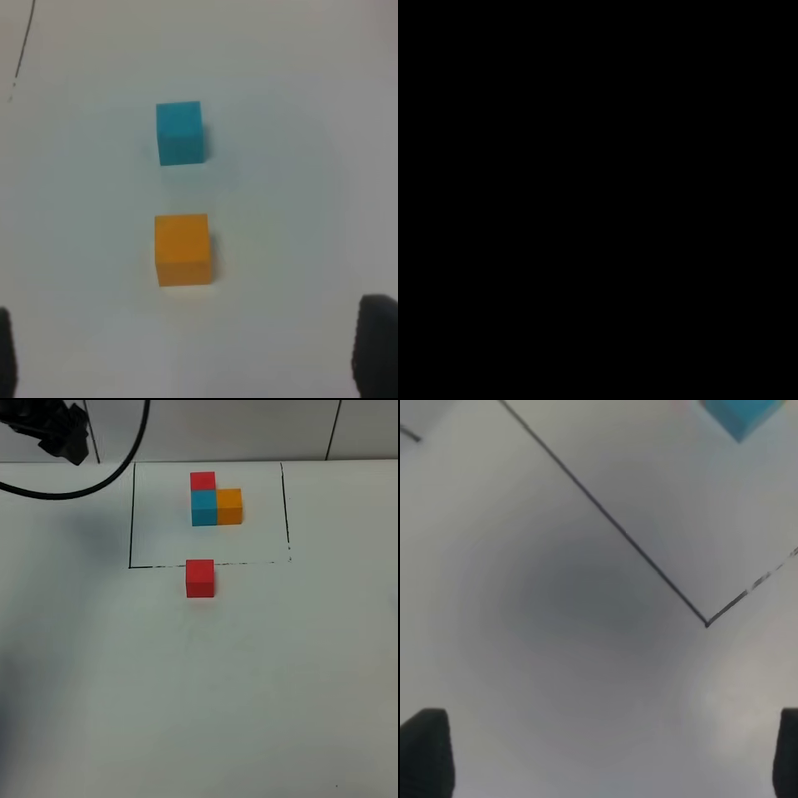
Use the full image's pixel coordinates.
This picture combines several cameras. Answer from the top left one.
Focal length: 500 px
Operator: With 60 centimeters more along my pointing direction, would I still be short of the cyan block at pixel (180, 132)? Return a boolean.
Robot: False
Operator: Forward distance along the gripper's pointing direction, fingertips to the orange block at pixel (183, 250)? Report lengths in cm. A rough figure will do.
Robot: 22
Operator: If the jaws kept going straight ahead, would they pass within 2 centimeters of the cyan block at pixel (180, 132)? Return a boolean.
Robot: False
